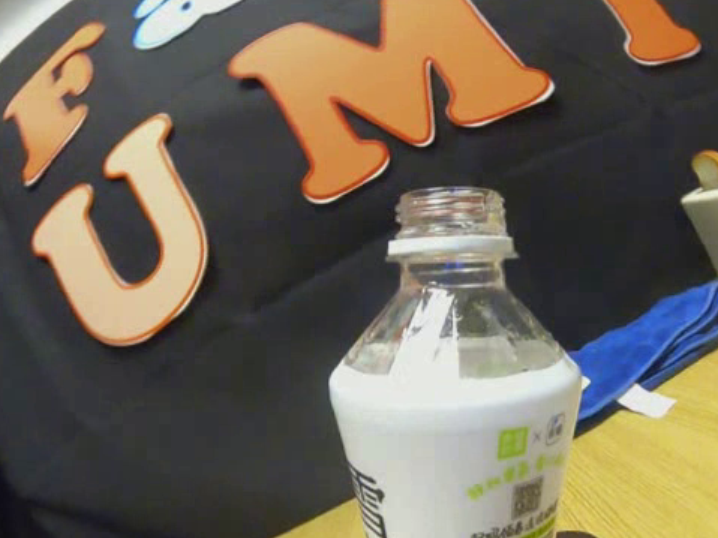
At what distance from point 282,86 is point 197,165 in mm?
173

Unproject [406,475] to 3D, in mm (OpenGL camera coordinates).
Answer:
(8, -45, -85)

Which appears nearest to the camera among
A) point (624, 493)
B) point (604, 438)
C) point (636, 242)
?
point (624, 493)

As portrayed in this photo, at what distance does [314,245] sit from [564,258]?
0.329 metres

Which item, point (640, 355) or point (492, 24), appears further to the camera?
point (492, 24)

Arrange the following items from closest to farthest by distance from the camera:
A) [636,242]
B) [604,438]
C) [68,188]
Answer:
1. [604,438]
2. [636,242]
3. [68,188]

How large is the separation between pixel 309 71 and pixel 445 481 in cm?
67.4

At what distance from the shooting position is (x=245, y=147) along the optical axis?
0.650m

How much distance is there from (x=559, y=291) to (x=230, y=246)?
0.449 meters

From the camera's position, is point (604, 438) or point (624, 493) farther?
point (604, 438)

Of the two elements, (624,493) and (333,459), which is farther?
(333,459)

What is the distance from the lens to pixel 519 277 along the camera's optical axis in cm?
59.7

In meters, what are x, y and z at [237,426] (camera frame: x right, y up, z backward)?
(-0.182, -0.245, -0.639)

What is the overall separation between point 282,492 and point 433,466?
657mm

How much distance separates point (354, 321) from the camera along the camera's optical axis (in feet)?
2.037

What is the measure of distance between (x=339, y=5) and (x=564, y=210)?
0.497 meters

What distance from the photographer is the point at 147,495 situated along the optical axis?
0.645 meters

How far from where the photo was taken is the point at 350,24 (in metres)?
0.634

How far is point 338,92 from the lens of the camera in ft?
2.049

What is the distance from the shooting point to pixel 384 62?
61.6 centimetres

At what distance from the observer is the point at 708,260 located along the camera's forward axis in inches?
21.61

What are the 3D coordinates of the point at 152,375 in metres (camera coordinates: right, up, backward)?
(-0.314, -0.161, -0.652)

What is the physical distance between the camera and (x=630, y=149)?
0.565 m
